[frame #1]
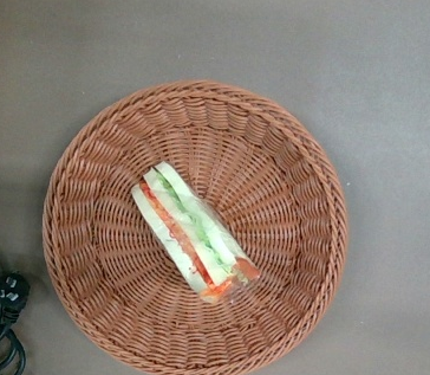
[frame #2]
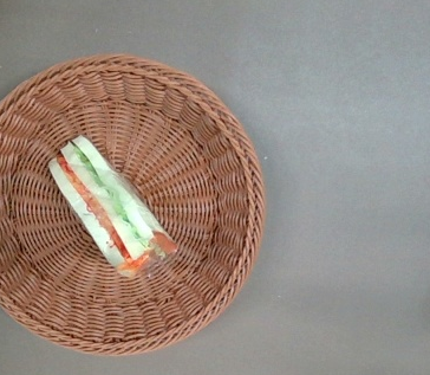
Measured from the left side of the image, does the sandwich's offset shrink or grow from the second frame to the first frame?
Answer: grow
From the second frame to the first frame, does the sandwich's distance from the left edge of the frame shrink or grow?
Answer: grow
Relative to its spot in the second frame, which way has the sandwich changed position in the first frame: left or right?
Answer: right
